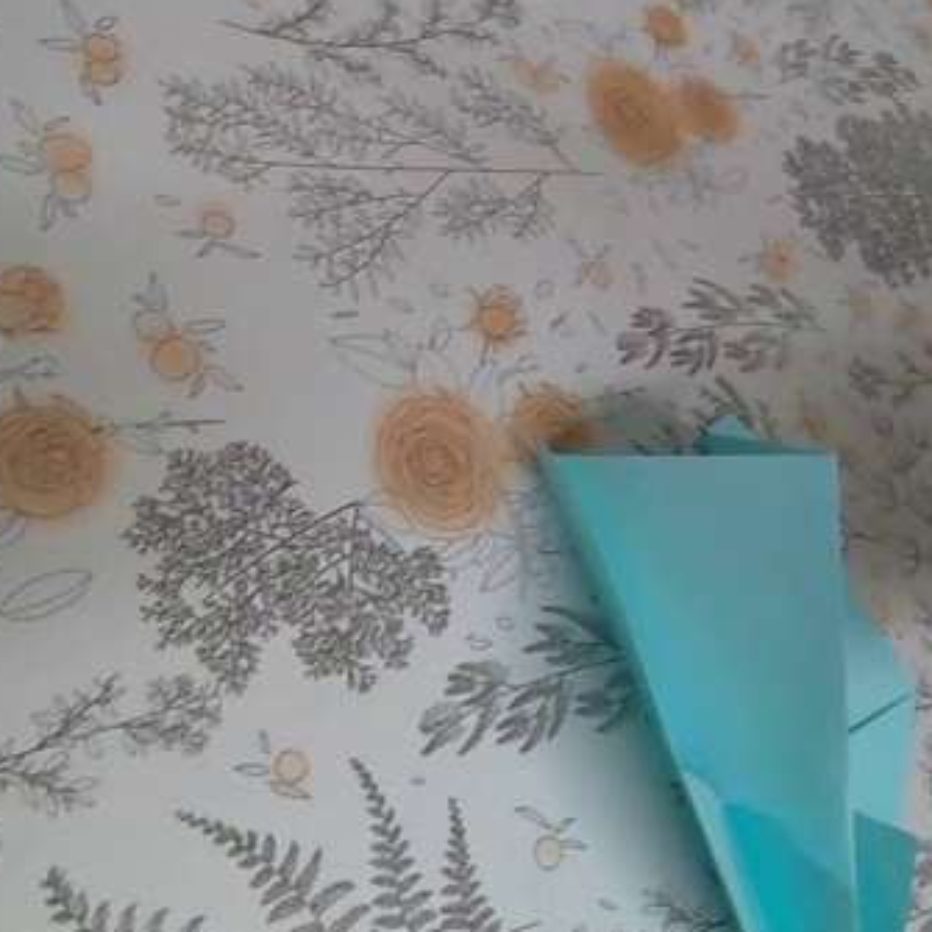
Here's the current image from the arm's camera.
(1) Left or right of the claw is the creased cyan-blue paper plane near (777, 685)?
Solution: Going by the photo, right.
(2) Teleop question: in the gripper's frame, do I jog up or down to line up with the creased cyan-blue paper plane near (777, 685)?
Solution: The gripper should go down.
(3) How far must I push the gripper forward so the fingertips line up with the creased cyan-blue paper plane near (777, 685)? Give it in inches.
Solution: 5.5 inches forward.
